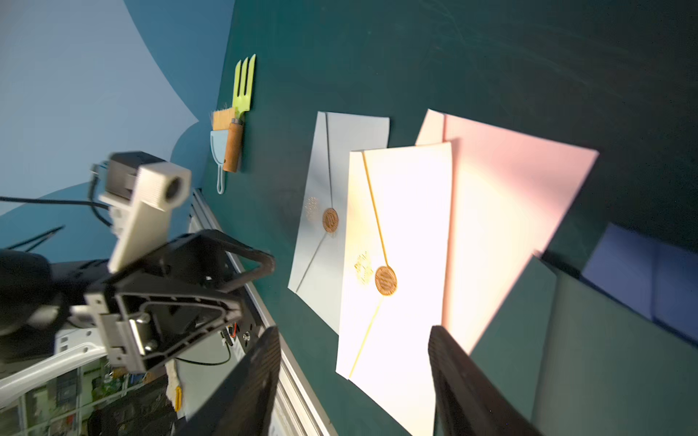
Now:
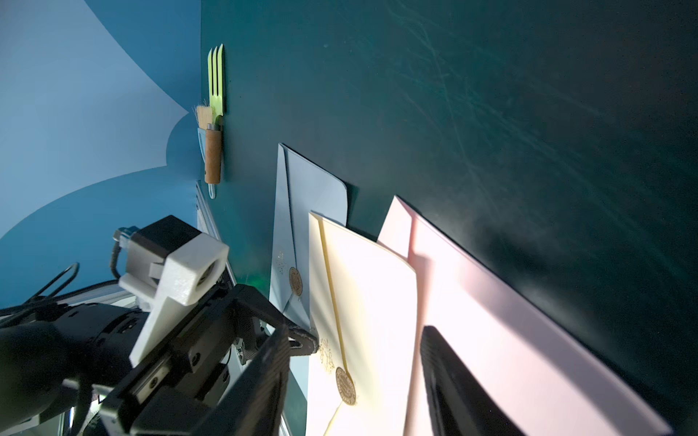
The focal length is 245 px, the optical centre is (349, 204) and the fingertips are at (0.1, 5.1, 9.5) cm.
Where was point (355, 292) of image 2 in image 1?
[397, 192]
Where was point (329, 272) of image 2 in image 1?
[371, 189]
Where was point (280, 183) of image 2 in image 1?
[318, 142]
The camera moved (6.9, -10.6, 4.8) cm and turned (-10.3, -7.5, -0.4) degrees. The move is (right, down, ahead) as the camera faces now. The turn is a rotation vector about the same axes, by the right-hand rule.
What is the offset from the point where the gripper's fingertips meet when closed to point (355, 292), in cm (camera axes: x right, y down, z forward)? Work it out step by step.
Match in image 1: (397, 192)
Lens distortion: small
Corrected for the turn = (397, 192) rotated by (10.3, 7.5, 0.4) degrees = (433, 146)
Disparity in y = 146 − 292 = -146 px
Pixels from centre = 146 − 204 = -58 px
Depth = (focal length × move down − pixels from centre × move ahead) / disparity = (245 × (-10.6) − (-58) × 4.8) / (-146) = (-2597 − (-278.4)) / (-146) = -2318.6 / (-146) = 15.9 cm
Right of the camera ≈ 0.4 cm
Down from the camera ≈ 5.3 cm
Offset = (right, down, depth) − fingertips = (0.4, 5.3, 15.9) − (0.1, 5.1, 9.5) = (0.3, 0.2, 6.4) cm
Would closing now pinch that exact spot? no
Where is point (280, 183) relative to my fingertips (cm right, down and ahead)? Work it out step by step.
Match in image 1: (318, 142)
Lens distortion: small
Corrected for the turn = (318, 142) rotated by (10.3, 7.5, 0.4) degrees = (350, 93)
Disparity in y = 93 − 183 = -90 px
Pixels from centre = 93 − 204 = -111 px
Depth = (focal length × move down − pixels from centre × move ahead) / disparity = (245 × (-10.6) − (-111) × 4.8) / (-90) = (-2597 − (-532.8)) / (-90) = -2064.2 / (-90) = 22.9 cm
Right of the camera ≈ -6.4 cm
Down from the camera ≈ -1.8 cm
Offset = (right, down, depth) − fingertips = (-6.4, -1.8, 22.9) − (0.1, 5.1, 9.5) = (-6.5, -6.9, 13.4) cm
Would closing now pinch that exact spot? no
